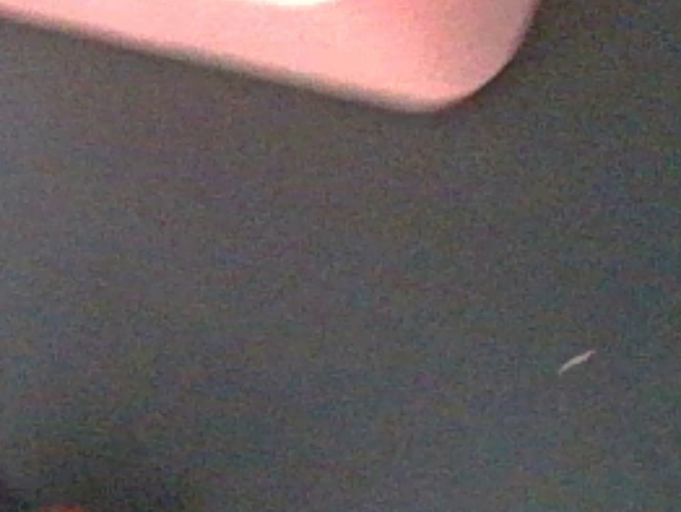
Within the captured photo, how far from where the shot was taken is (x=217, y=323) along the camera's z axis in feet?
1.046

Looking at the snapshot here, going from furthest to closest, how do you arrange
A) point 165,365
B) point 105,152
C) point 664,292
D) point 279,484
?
point 105,152 → point 165,365 → point 279,484 → point 664,292

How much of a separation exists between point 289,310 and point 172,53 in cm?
11.2

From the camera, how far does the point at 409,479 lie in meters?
0.277

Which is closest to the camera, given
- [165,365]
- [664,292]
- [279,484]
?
[664,292]

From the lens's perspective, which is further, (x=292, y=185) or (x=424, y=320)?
(x=292, y=185)

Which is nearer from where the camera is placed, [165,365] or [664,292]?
[664,292]

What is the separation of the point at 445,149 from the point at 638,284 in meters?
0.069

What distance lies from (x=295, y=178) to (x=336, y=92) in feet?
0.100

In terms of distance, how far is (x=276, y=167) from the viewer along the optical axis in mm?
328

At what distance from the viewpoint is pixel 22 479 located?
331 mm

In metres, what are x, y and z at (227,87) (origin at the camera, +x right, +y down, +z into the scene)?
(-0.039, -0.059, 0.349)

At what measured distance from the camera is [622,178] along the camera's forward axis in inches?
11.00

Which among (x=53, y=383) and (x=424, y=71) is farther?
(x=53, y=383)

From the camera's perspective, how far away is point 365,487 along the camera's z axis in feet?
0.922

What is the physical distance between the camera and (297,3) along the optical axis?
9.25 inches

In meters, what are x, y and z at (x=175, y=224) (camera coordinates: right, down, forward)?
(-0.056, -0.011, 0.339)

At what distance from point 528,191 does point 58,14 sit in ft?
0.593

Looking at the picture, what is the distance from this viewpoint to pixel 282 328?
0.308m

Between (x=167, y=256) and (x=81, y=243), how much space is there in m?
0.039

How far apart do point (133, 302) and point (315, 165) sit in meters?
0.076

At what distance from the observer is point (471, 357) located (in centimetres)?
28.1

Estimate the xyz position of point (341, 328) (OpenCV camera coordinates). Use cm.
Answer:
(0.0, 2.1, 30.0)
